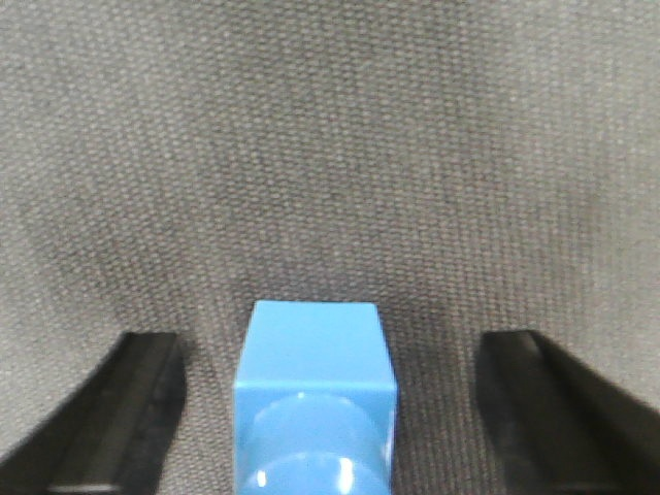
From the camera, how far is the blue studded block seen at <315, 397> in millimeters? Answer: 97 mm
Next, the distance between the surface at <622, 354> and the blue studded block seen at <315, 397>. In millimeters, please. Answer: 88 mm
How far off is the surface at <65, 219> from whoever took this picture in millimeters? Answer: 123 mm
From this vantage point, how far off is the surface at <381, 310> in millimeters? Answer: 132 mm
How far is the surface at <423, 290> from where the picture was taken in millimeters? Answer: 130 mm
